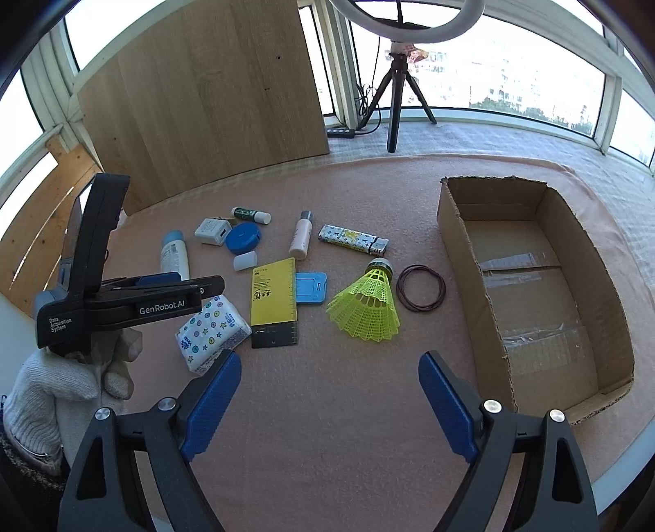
Of pixel (374, 291) and pixel (260, 88), the more remote from the camera is pixel (260, 88).
From the lens, the cardboard box located at (450, 228) is about 0.23 metres away.
The offset in depth of pixel (429, 317) relative to pixel (432, 466) is 0.07 metres.
The distance from pixel (459, 476) to the cardboard box located at (450, 228) is 0.23 metres.
The estimated depth of pixel (483, 421) from the camera is 0.06 metres.
Between pixel (319, 178) and pixel (459, 476), the lens is nearest to pixel (459, 476).
